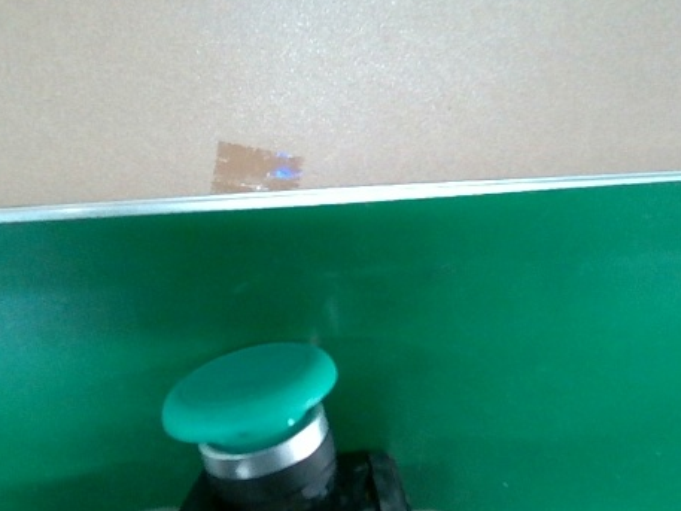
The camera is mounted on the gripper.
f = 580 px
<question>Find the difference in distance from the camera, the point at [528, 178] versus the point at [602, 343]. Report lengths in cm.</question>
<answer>approximately 6.2 cm</answer>
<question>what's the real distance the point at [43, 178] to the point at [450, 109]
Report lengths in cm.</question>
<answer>approximately 14.1 cm</answer>
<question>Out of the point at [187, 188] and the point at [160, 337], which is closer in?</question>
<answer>the point at [160, 337]</answer>
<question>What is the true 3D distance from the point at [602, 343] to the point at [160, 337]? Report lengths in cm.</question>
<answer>approximately 11.1 cm</answer>
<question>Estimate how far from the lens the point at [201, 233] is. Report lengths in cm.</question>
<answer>approximately 13.4 cm</answer>
